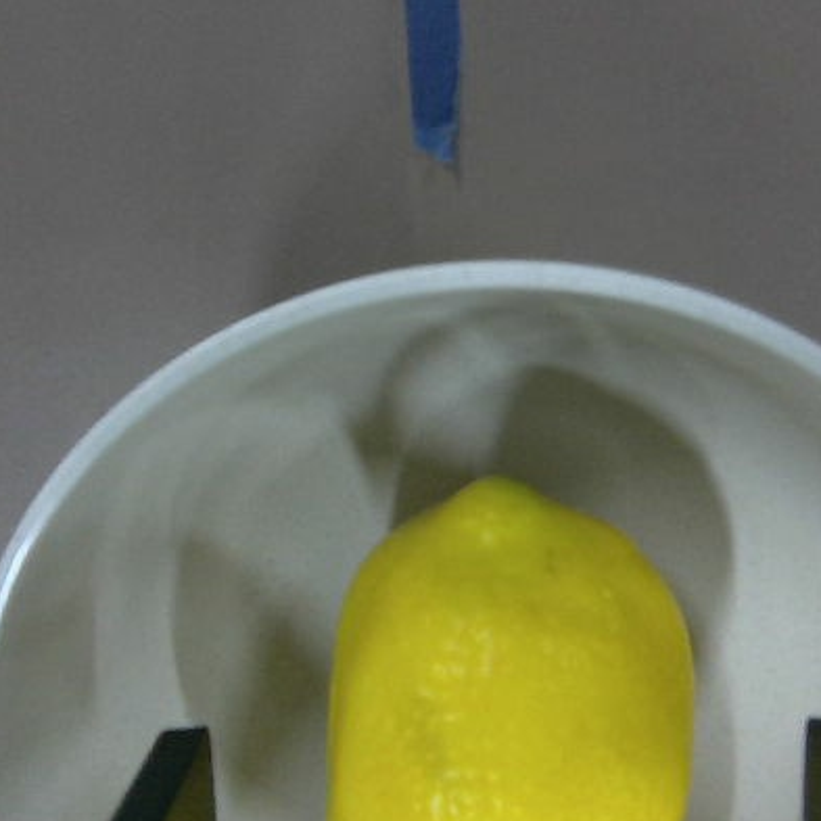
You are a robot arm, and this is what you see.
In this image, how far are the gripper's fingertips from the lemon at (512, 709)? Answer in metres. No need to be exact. 0.02m
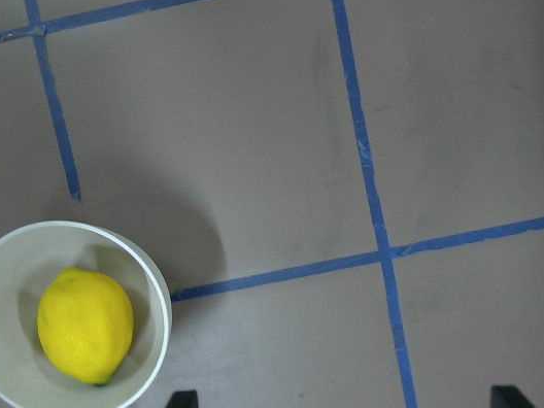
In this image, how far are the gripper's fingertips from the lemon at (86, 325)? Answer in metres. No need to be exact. 0.26m
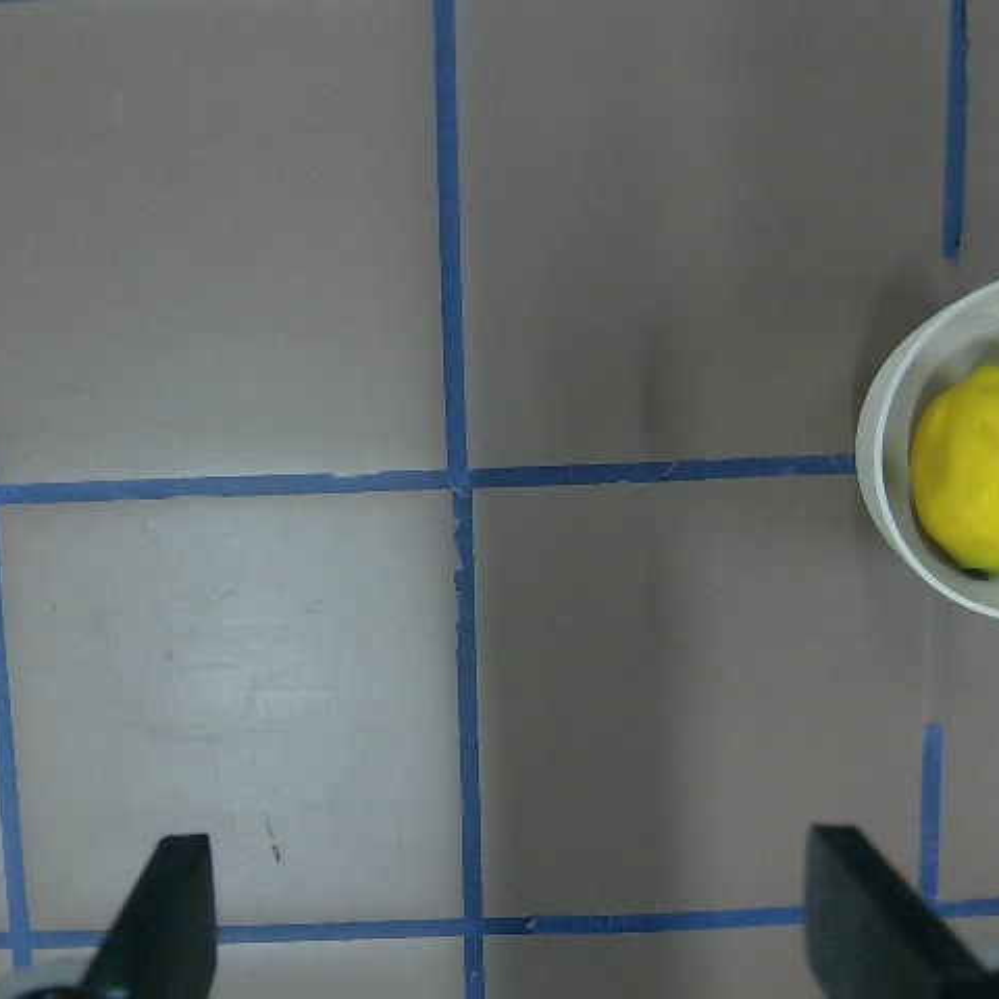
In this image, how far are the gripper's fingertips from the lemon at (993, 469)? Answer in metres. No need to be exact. 0.36m
